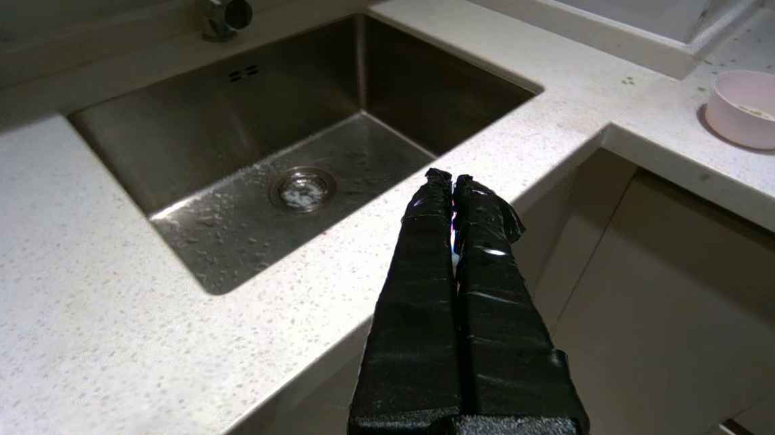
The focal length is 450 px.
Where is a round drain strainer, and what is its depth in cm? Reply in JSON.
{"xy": [305, 186], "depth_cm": 77.0}
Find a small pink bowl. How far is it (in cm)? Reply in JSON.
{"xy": [752, 122], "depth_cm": 50.1}
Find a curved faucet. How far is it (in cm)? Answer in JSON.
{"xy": [227, 11], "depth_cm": 60.6}
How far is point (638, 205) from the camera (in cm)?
60.0
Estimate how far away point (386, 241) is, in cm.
40.8
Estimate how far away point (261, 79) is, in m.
0.72
